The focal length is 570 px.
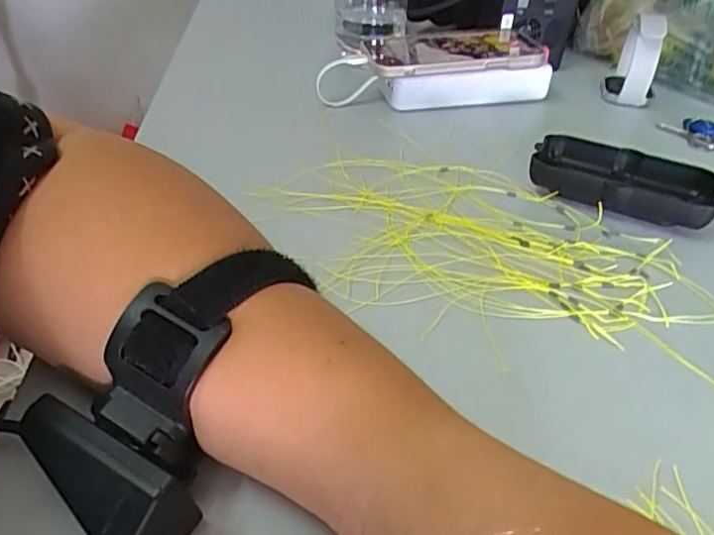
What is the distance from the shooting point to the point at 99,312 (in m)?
0.200

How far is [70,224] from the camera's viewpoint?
0.215 metres

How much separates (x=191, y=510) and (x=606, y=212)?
29.6 centimetres

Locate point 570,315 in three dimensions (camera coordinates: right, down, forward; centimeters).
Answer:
(10.9, 2.5, 29.8)

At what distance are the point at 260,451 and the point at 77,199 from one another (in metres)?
0.123

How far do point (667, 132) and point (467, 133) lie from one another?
0.157m

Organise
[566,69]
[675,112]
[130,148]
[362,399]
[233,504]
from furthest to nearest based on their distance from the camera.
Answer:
[566,69] > [675,112] > [130,148] > [233,504] > [362,399]

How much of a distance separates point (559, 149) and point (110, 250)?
310mm

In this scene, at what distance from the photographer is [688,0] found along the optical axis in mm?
489

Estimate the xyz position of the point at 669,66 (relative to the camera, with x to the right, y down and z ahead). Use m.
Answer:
(0.281, -0.181, 0.527)

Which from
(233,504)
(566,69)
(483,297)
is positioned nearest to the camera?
(233,504)

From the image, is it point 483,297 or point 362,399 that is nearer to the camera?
point 362,399

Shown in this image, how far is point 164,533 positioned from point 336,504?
0.197 ft

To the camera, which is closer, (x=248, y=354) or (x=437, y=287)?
(x=248, y=354)

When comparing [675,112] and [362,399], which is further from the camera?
[675,112]

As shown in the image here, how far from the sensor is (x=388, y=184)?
0.387 metres

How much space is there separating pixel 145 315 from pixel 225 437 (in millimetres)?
49

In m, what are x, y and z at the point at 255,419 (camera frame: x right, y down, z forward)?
(-0.032, 0.047, 0.177)

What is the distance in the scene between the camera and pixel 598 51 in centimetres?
56.7

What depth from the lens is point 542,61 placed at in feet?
1.575

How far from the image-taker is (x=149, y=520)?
17.9 centimetres

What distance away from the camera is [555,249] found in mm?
340

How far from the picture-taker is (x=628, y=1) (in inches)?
21.31
